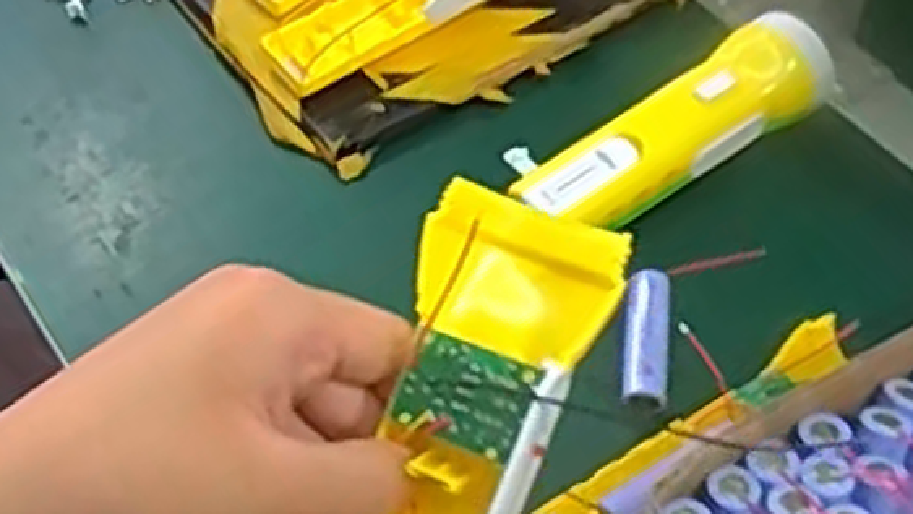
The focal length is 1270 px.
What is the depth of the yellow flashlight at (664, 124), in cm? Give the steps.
Edges: (550, 215), (820, 35)
Actual size ≈ 15.6 cm
Size in the image = √((820 - 550)² + (215 - 35)²) = 324 px
Depth = focal length · actual size / size in the image = 1270 · 15.6 / 324 = 61.1 cm
